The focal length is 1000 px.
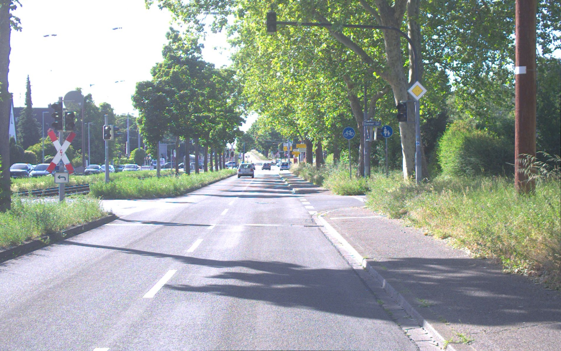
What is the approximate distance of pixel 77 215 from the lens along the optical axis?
22.3 m

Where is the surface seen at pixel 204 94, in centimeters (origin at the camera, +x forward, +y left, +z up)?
(5874, 437, 454)

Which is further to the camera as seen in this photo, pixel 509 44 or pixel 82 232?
pixel 509 44

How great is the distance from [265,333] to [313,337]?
481 mm

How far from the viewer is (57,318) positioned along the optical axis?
9602mm

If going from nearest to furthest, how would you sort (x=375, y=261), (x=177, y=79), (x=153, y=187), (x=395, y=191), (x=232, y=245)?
(x=375, y=261), (x=232, y=245), (x=395, y=191), (x=153, y=187), (x=177, y=79)

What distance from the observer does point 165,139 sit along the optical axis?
50.8m

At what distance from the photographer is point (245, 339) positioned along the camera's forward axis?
337 inches

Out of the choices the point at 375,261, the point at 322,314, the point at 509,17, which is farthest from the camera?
the point at 509,17

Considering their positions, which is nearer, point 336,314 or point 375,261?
point 336,314

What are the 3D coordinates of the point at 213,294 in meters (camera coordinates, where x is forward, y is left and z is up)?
(11.44, 0.75, -1.39)

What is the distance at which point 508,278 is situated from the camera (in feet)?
39.3

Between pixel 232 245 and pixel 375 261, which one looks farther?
pixel 232 245

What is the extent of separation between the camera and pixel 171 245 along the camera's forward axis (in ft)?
59.9

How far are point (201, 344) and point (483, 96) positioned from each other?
135ft

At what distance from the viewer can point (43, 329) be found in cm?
896

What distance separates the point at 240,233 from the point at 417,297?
10457 millimetres

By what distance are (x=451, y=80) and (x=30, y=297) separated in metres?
34.8

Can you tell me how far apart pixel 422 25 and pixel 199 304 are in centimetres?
2221

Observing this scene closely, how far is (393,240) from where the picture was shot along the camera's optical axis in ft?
58.5

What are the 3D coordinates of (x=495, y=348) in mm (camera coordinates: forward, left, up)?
(7742, -1680, -1358)

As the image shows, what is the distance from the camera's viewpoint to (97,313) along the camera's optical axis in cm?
1003

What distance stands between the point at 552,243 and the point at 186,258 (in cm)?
591
